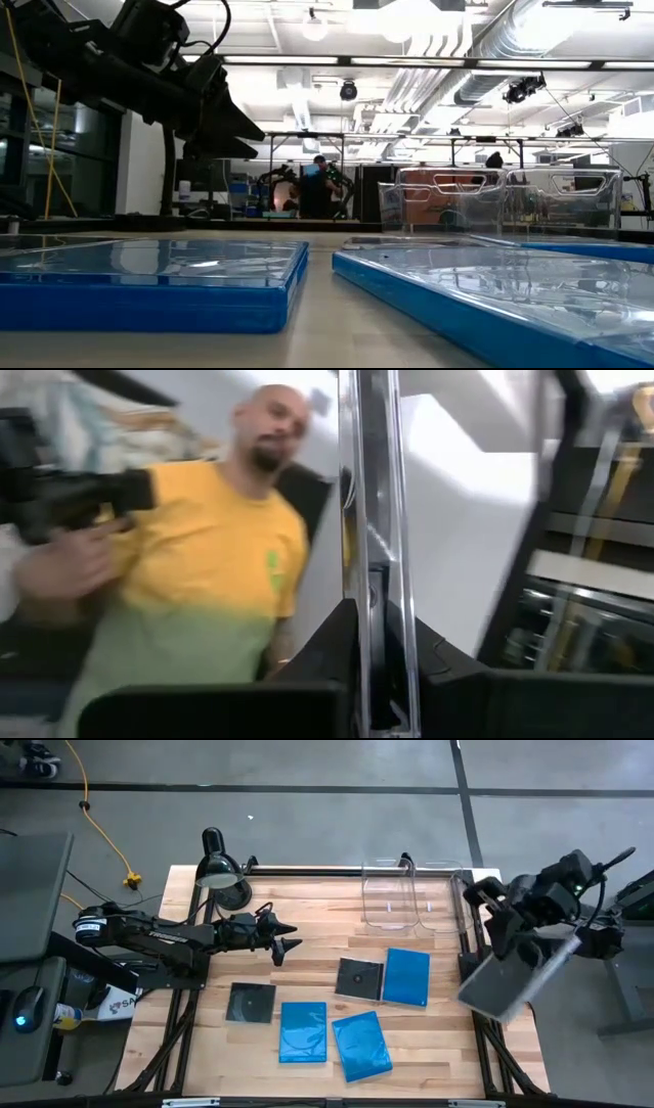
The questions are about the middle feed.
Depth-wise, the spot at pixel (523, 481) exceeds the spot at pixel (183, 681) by 0.169 m.
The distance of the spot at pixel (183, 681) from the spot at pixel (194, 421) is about 1.430 m.
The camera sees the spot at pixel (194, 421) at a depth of 1.631 m.
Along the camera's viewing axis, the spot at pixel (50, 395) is 1.448 m out.
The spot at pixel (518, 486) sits 0.764 m from the camera.
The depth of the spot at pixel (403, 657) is 0.068 m.
